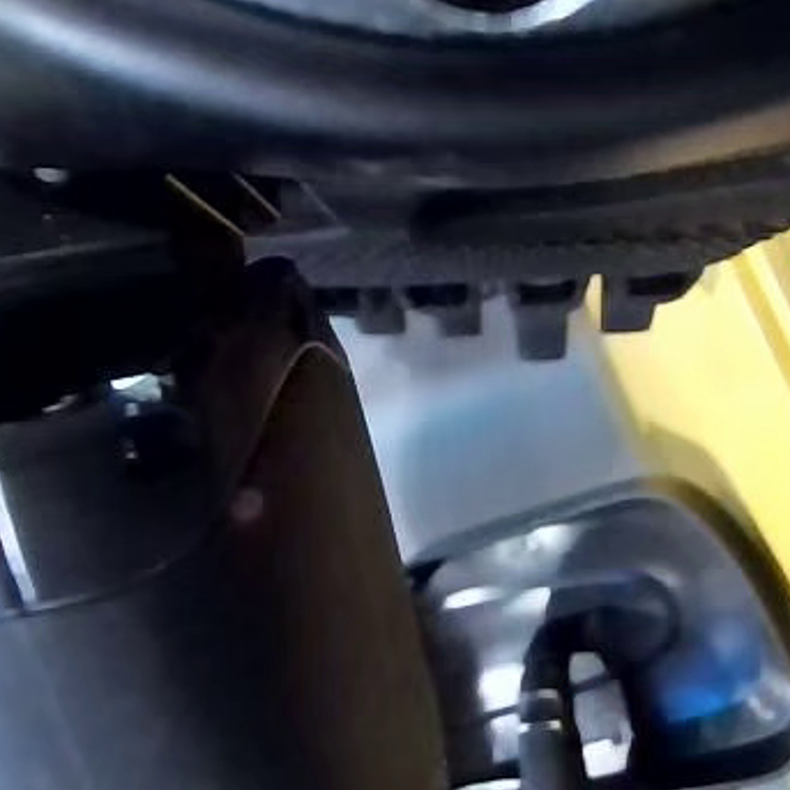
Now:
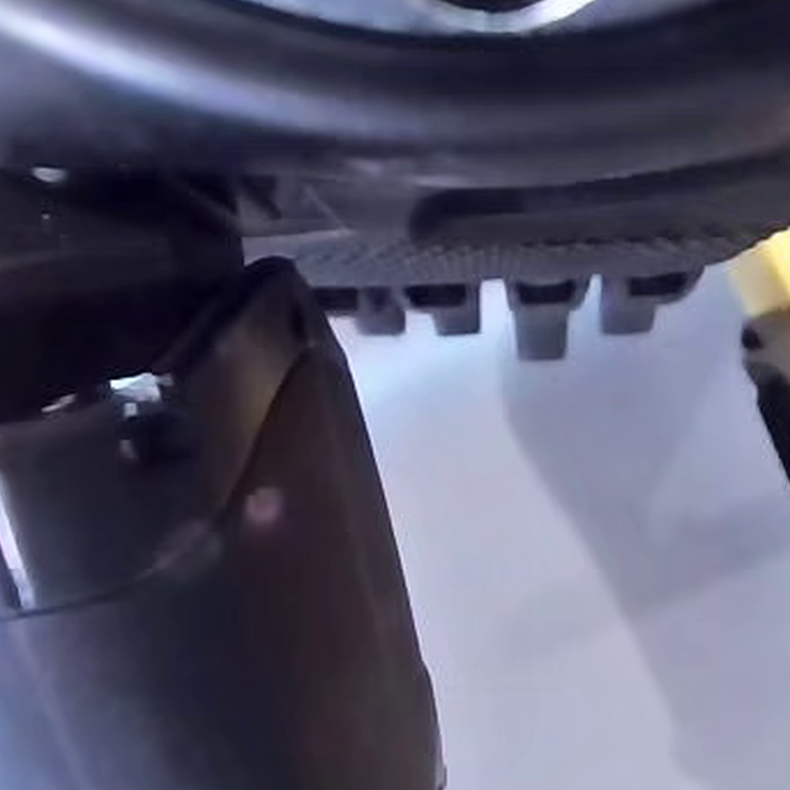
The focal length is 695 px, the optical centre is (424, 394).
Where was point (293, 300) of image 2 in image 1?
on the gripper
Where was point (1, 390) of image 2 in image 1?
on the gripper
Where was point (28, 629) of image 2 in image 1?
moved
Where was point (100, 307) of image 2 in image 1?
on the gripper
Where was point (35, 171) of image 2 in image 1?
on the gripper
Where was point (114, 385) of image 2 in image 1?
on the gripper
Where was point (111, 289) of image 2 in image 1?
on the gripper
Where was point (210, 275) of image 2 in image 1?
on the gripper
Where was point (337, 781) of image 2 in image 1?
on the gripper
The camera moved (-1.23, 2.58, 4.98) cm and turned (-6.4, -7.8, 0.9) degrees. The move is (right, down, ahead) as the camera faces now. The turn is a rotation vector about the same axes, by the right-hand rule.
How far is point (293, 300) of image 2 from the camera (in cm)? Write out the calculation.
Match in image 1: it moves with the camera, so can't triangulate
Depth by eye ≈ 7.3 cm
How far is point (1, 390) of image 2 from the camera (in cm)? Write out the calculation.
Match in image 1: it moves with the camera, so can't triangulate
Depth by eye ≈ 5.9 cm
